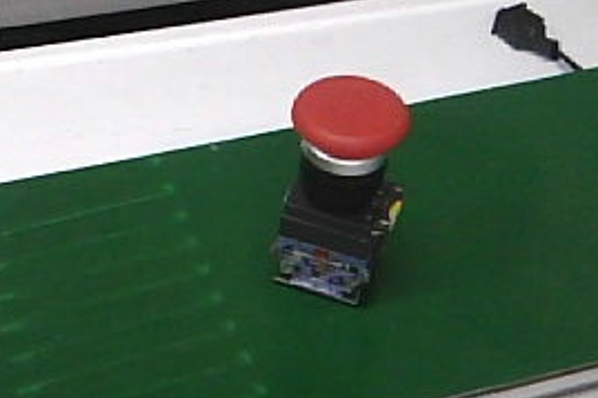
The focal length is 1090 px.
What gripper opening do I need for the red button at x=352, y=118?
0.04 m
